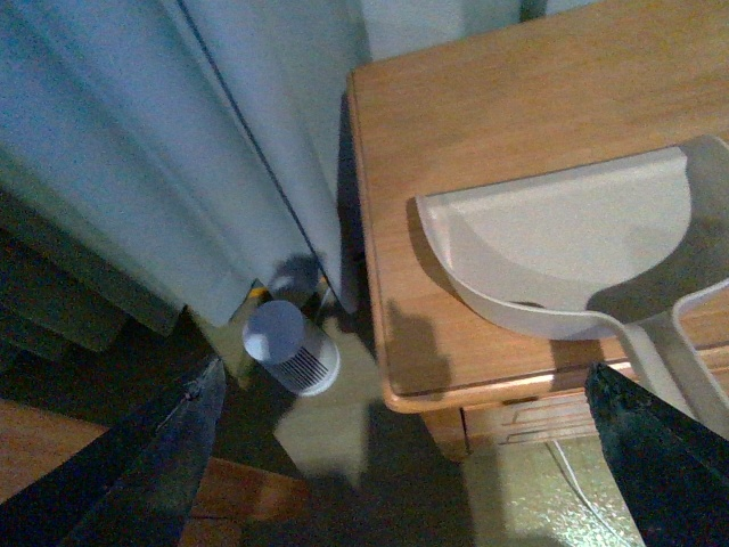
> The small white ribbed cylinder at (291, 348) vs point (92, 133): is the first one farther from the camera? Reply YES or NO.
YES
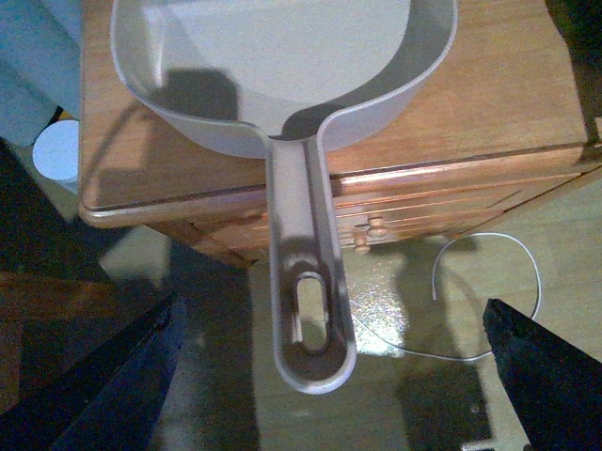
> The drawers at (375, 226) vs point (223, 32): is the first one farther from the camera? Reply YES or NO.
YES
